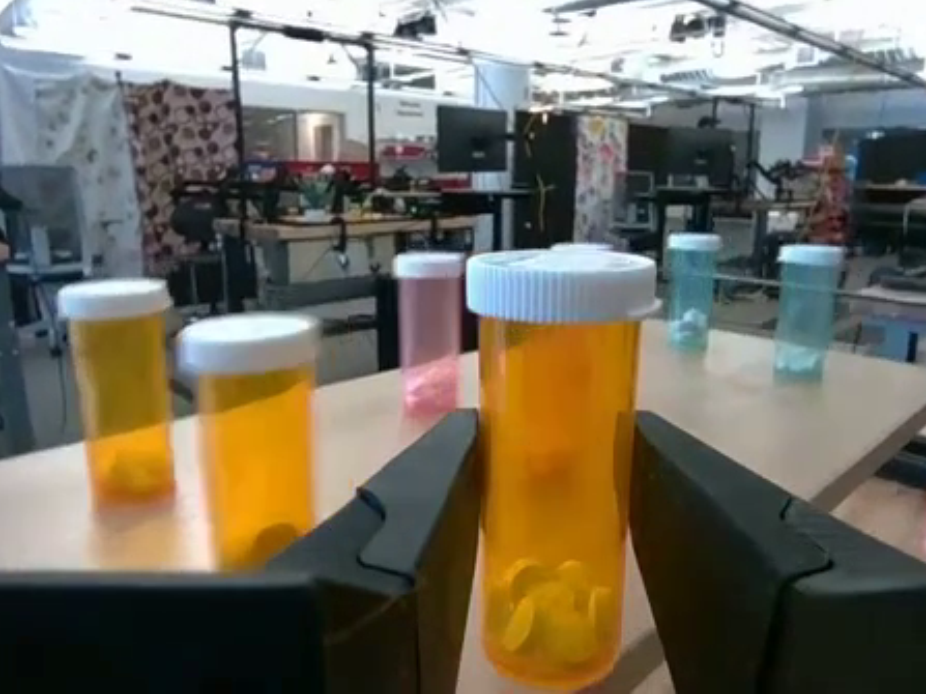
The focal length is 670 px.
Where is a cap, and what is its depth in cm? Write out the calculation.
Position in the image: (527, 286)
Endpoints: (467, 286), (653, 286)
Size in the image = 653 - 467 = 186 px
Actual size ≈ 2.6 cm
Distance = focal length × actual size / size in the image = 670 × 2.6 / 186 = 9.4 cm
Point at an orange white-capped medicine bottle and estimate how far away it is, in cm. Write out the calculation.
Position in the image: (112, 309)
Endpoints: (78, 397), (166, 383)
Size in the image = √((166 - 78)² + (397 - 383)²) = 89 px
Actual size ≈ 2.4 cm
Distance = focal length × actual size / size in the image = 670 × 2.4 / 89 = 18.1 cm
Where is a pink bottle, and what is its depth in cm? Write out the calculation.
Position in the image: (429, 270)
Endpoints: (428, 253), (428, 413)
Size in the image = 413 - 253 = 160 px
Actual size ≈ 6.2 cm
Distance = focal length × actual size / size in the image = 670 × 6.2 / 160 = 26.0 cm
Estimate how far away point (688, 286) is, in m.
0.375
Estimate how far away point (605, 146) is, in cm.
503.4
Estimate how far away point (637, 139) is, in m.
5.095
